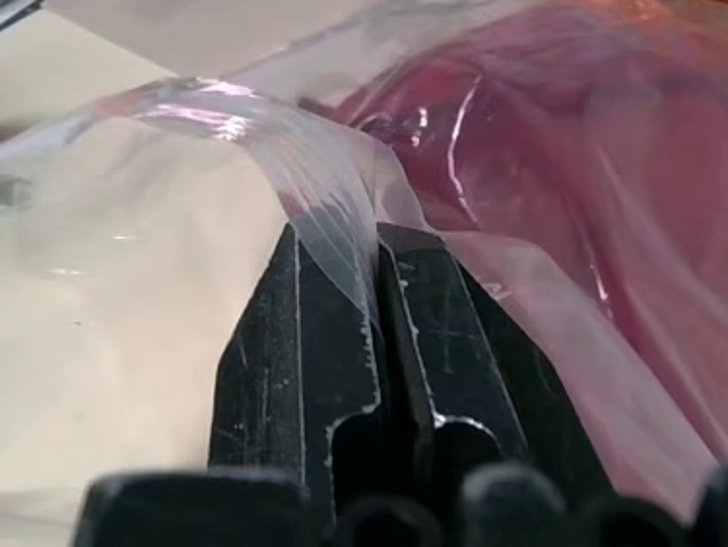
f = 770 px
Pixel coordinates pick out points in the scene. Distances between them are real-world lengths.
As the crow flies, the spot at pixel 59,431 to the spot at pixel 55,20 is 0.370 m.
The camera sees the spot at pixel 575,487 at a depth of 0.072 m.
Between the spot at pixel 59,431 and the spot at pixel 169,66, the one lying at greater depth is the spot at pixel 169,66.
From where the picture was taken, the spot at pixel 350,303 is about 0.076 m away.
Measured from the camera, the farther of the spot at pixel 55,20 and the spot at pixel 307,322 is the spot at pixel 55,20.
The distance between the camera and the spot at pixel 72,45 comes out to 0.494 m.
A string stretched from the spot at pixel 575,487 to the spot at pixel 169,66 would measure 0.424 m.
